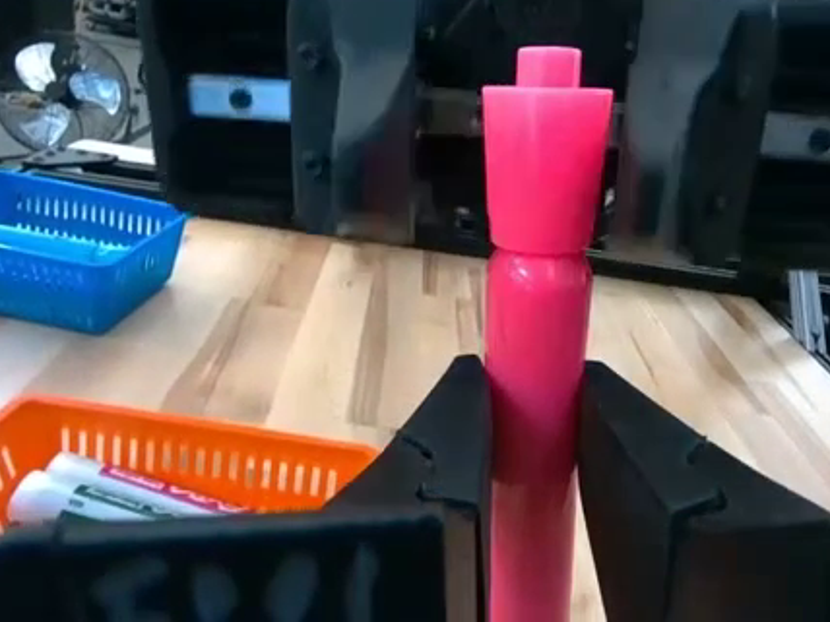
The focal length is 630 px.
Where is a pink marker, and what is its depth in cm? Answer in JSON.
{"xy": [547, 117], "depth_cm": 8.4}
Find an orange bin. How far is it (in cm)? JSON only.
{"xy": [268, 469], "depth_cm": 26.3}
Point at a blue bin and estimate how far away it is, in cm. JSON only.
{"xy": [39, 285], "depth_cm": 38.0}
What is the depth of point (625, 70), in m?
0.151
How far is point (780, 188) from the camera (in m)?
0.149
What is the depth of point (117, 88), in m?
2.802
